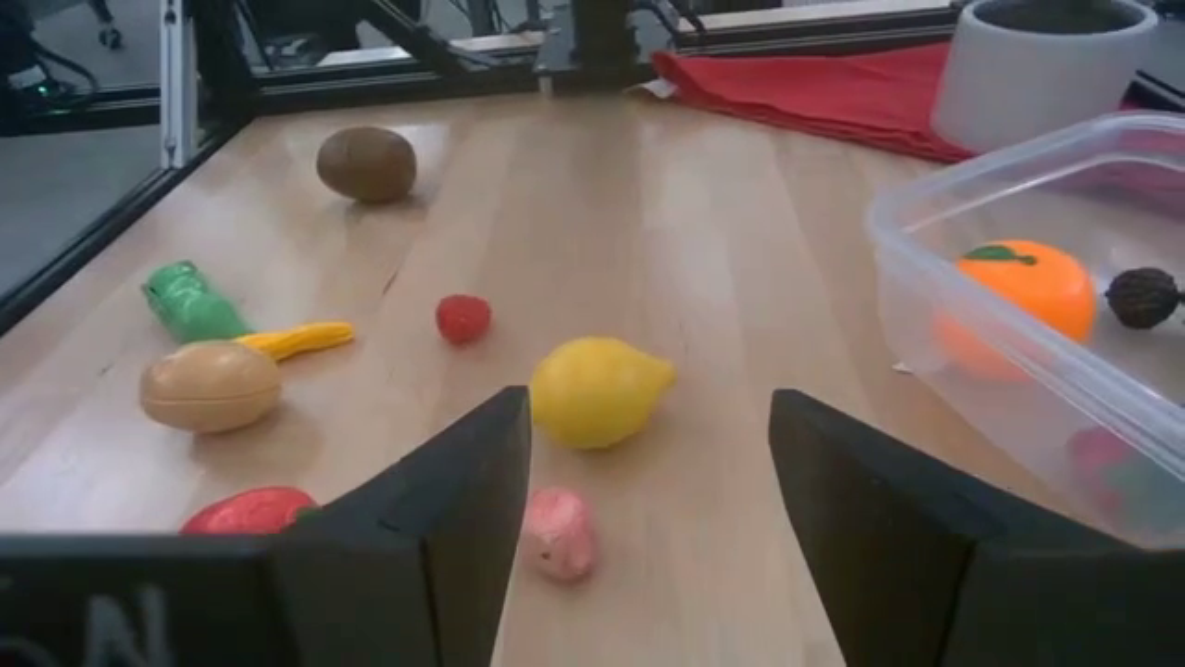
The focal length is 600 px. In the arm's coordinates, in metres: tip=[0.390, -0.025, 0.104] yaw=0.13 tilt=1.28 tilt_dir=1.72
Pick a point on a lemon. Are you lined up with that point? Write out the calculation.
Lemon: pixel (597, 391)
Where the gripper would land if lowered straight down: below the image
Gap right in the image ≈ -0.016 m
Gap up in the image ≈ 0.089 m
Image right, in the arm's axes = (cos(yaw), sin(yaw)) = (cos(0.13), sin(0.13)) = (0.992, 0.130)
Image up, in the arm's axes = (-sin(yaw), cos(yaw)) = (-0.130, 0.992)
Move = gap right · image right + gap up · image up = -0.016 · (0.992, 0.130) + 0.089 · (-0.130, 0.992) = (-0.027, 0.086) m
Target = tip + move = (0.390, -0.025) + (-0.027, 0.086) = (0.363, 0.061) m
Distance to move = √((-0.027)² + 0.086²) = 0.090 m
Lined up (within 0.02 m)? 0.090 ≥ 0.02, so no
